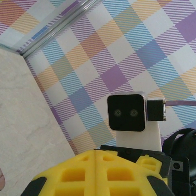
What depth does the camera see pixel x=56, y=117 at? 75.0 cm
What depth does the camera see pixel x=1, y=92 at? 48.3 cm
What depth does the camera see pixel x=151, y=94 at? 65.0 cm
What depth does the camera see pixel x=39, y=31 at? 71.1 cm
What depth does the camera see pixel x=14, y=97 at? 52.2 cm
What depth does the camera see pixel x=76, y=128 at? 72.5 cm
